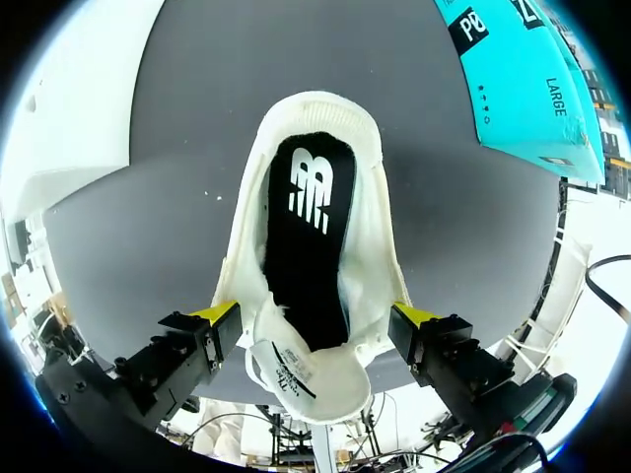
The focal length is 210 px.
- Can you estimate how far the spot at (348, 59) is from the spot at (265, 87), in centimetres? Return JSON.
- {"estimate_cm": 8.7}
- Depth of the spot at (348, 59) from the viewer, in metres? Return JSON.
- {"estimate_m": 0.152}
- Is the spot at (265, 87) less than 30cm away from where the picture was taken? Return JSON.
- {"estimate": true}
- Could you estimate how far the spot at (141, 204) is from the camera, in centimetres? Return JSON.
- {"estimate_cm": 16.8}
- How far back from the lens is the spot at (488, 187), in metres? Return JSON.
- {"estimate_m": 0.199}
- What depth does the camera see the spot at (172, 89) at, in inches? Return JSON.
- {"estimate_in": 5.5}
